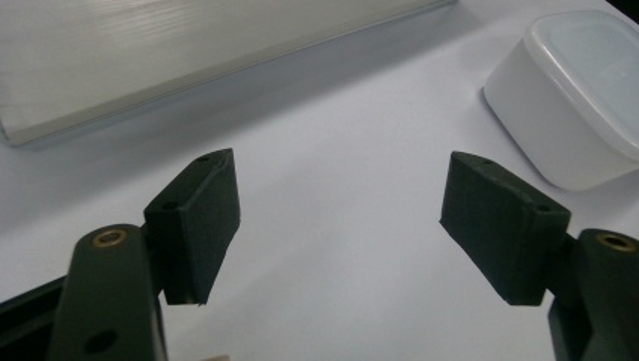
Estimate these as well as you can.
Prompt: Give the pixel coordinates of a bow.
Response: No bow visible.

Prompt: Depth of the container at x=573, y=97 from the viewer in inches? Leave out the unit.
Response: 8.6

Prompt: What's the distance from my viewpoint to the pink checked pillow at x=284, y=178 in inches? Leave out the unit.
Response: No pink checked pillow visible.

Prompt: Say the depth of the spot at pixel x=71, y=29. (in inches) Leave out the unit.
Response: 8.1

